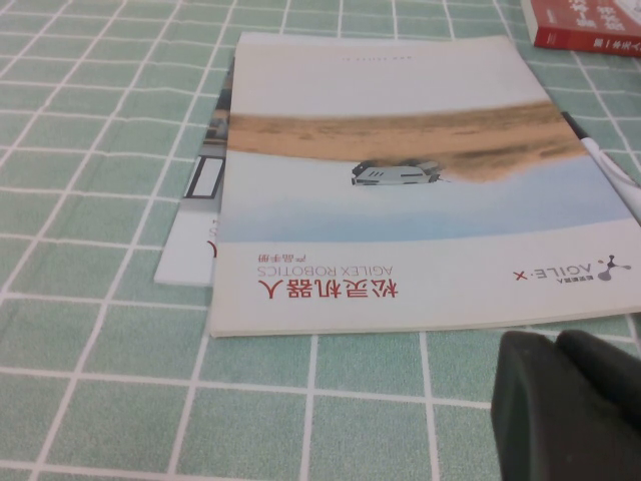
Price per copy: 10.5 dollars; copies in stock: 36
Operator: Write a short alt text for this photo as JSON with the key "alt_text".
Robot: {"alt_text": "Printed booklets lying on a green tiled surface, with part of a red book at the top right and a dark object at the bottom right."}
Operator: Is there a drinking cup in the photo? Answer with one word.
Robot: No
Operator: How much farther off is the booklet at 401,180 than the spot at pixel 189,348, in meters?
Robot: Approx. 0.089 m.
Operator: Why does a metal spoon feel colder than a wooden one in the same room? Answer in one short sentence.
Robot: Metal carries heat away from your hand faster than wood does.
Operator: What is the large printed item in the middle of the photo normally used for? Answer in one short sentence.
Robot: It is normally read to learn about a company's products.
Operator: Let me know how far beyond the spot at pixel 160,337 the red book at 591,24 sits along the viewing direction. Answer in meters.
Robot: Approx. 0.213 m.
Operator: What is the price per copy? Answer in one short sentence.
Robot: The price per copy is 10.5 dollars.
